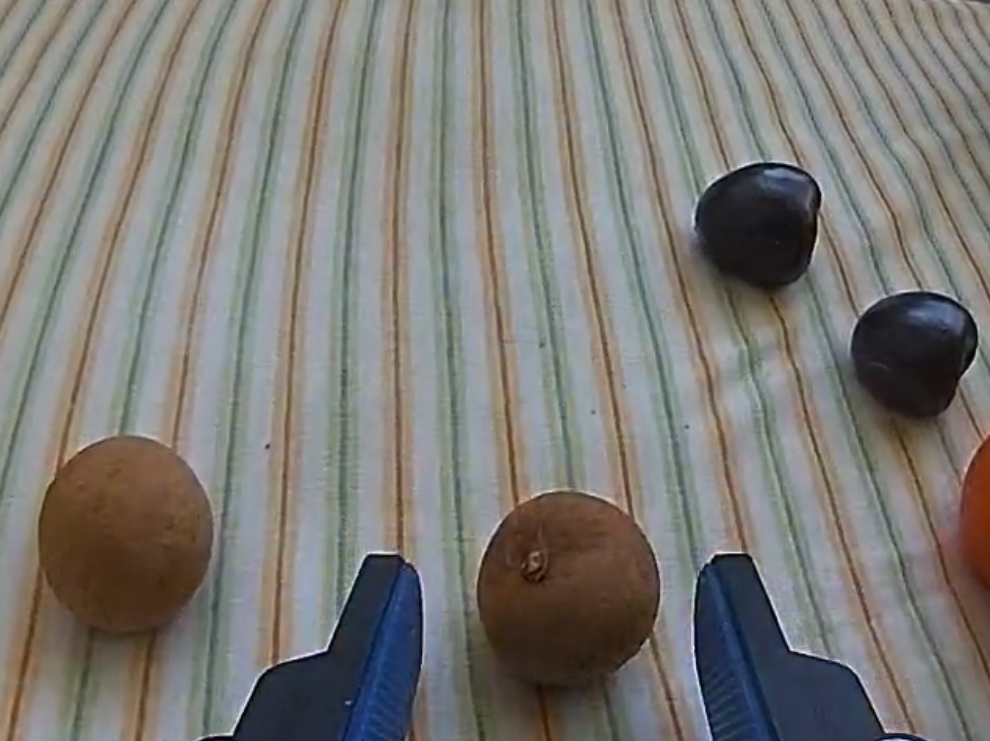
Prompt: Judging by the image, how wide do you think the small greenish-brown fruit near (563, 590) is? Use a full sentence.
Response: The estimated width of the small greenish-brown fruit near (563, 590) is 1.0 inches.

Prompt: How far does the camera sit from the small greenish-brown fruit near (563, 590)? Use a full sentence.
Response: The small greenish-brown fruit near (563, 590) is at a depth of 4.7 inches.

